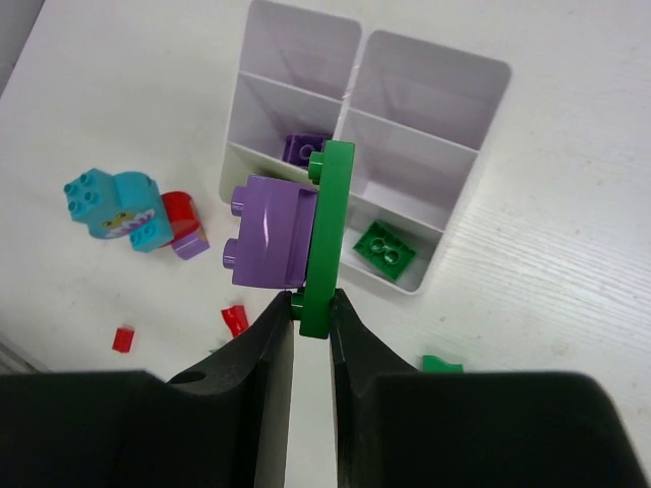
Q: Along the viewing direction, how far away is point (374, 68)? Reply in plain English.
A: The distance from the camera to point (374, 68) is 28.3 centimeters.
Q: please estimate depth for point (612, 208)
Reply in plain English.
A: The estimated depth of point (612, 208) from the camera is 31.9 centimeters.
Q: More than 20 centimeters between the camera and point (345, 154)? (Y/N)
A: N
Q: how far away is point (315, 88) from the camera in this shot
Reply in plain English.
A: The camera is separated from point (315, 88) by 38.1 centimeters.
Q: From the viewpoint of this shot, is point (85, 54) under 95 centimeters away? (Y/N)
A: Y
